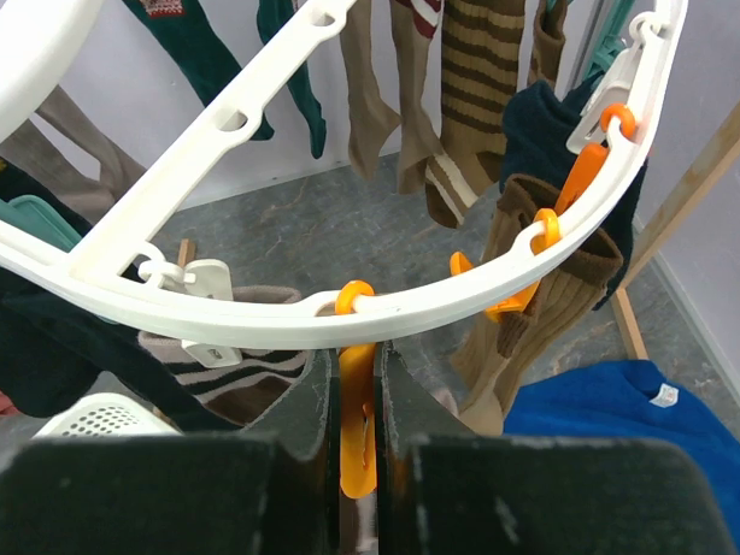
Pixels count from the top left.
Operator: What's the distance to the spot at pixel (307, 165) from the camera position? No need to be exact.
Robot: It's 77 centimeters away.
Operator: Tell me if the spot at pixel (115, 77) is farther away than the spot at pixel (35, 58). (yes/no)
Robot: yes
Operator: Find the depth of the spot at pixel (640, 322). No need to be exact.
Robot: Roughly 60 centimeters from the viewpoint.
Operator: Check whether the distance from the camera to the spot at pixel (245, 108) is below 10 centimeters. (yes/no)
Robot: no
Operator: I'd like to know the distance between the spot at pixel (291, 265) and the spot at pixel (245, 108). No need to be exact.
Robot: Around 54 centimeters, point to point.
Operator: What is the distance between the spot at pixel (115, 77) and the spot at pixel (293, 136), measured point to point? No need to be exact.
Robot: About 25 centimeters, straight-line.
